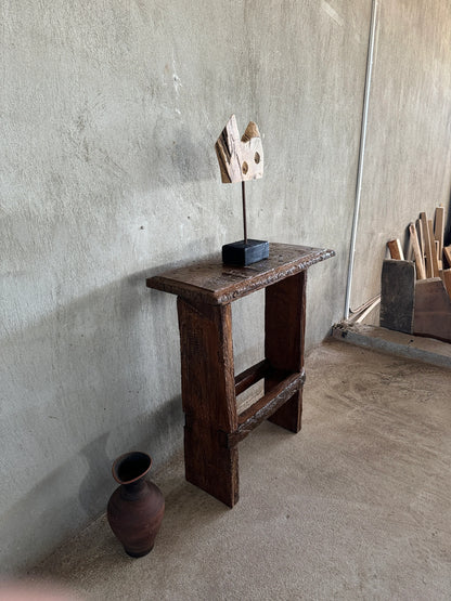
| farther target (pixel (270, 440), the wooden plank seen at (209, 397)) | Pixel (270, 440) |
| the wooden console table depth from viewpoint | 1.8 metres |
| the wooden console table seen at (218, 356) distance from the wooden plank seen at (209, 397) | 0.2 metres |
